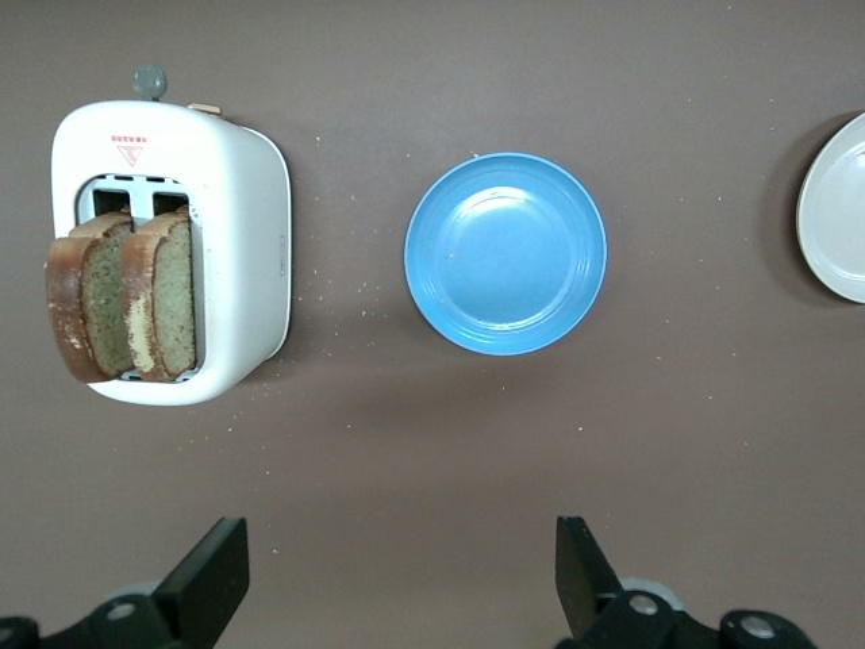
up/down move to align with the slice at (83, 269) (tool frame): 3 in up
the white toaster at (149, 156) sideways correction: 7 in left
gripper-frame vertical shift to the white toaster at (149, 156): 6 in up
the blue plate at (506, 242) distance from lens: 21 in
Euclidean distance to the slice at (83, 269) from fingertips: 11 in
